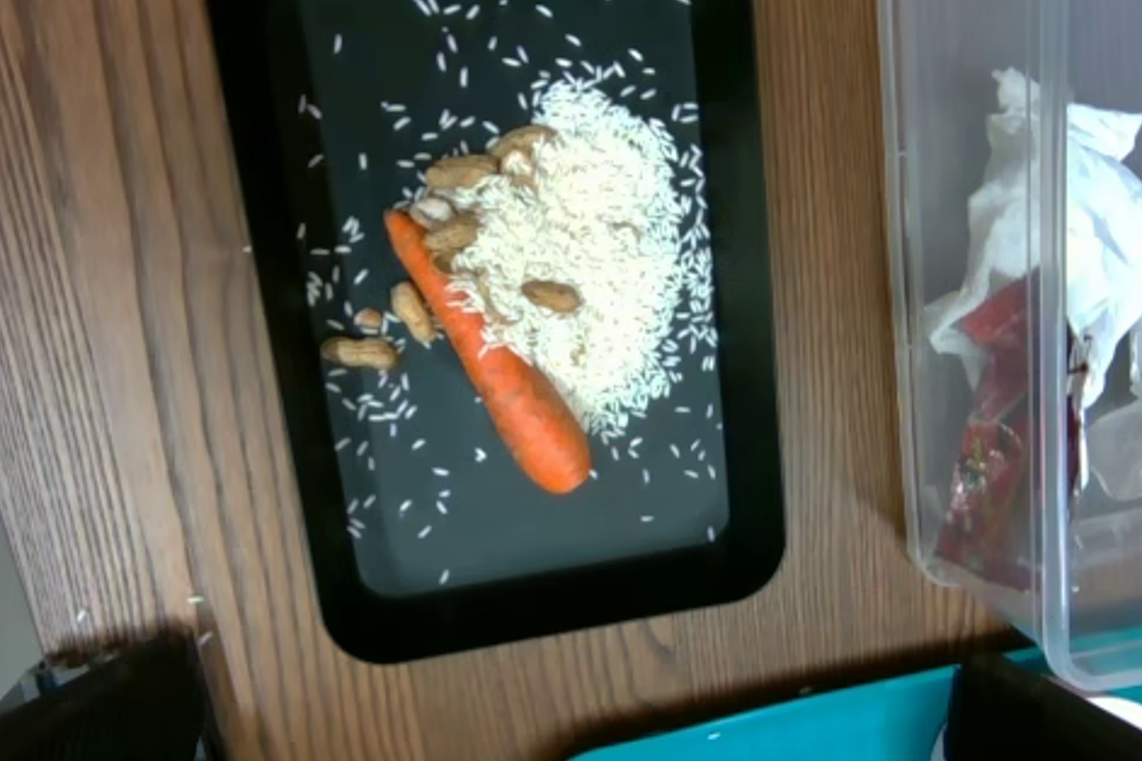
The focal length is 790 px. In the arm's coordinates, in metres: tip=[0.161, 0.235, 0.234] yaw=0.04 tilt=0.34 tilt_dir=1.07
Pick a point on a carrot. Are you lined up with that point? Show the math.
Carrot: pixel (539, 430)
Spot straight below the gripper: (470, 393)
Gap right in the picture: about 0.027 m
Gap up in the picture: about -0.012 m
Picture right, in the arm's axes = (cos(yaw), sin(yaw)) = (cos(0.04), sin(0.04)) = (0.999, 0.040)
Picture up, in the arm's axes = (-sin(yaw), cos(yaw)) = (-0.040, 0.999)
Move = gap right * picture right + gap up * picture up = 0.027 * (0.999, 0.040) + (-0.012) * (-0.040, 0.999) = (0.027, -0.011) m
New position = tip + move = (0.161, 0.235) + (0.027, -0.011) = (0.188, 0.224) m
Distance to move = sqrt(0.027^2 + (-0.011)^2) = 0.029 m
Lined up (within 0.02 m)? 0.029 >= 0.02, so no
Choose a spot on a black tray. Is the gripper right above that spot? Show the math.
Black tray: pixel (534, 563)
Spot straight below the gripper: (470, 393)
Gap right in the picture: about 0.028 m
Gap up in the picture: about -0.076 m
Picture right, in the arm's axes = (cos(yaw), sin(yaw)) = (cos(0.04), sin(0.04)) = (0.999, 0.040)
Picture up, in the arm's axes = (-sin(yaw), cos(yaw)) = (-0.040, 0.999)
Move = gap right * picture right + gap up * picture up = 0.028 * (0.999, 0.040) + (-0.076) * (-0.040, 0.999) = (0.031, -0.075) m
New position = tip + move = (0.161, 0.235) + (0.031, -0.075) = (0.192, 0.160) m
Distance to move = sqrt(0.031^2 + (-0.075)^2) = 0.081 m
Lined up (within 0.02 m)? 0.081 >= 0.02, so no
